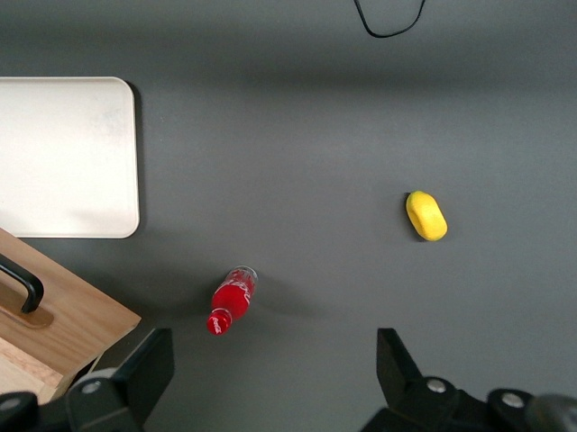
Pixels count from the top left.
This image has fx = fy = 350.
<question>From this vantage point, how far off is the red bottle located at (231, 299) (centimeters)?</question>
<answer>Approximately 47.7 cm</answer>
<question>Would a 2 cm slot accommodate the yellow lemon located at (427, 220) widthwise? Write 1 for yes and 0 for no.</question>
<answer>0</answer>
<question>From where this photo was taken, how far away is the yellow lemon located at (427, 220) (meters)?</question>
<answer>Approximately 0.543 m</answer>
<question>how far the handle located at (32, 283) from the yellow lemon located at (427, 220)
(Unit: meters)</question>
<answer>Approximately 0.513 m</answer>
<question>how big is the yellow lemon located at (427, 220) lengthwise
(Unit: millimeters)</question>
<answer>Approximately 87 mm</answer>
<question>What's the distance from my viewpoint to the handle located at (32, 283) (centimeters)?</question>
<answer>Approximately 33.5 cm</answer>
